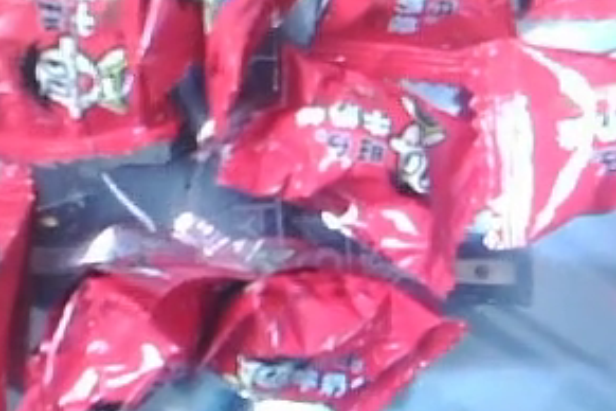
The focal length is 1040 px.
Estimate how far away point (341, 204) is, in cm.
15.4
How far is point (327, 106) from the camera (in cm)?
14.9
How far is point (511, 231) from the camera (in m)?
0.15
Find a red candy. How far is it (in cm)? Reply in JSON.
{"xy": [341, 340], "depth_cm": 15.4}
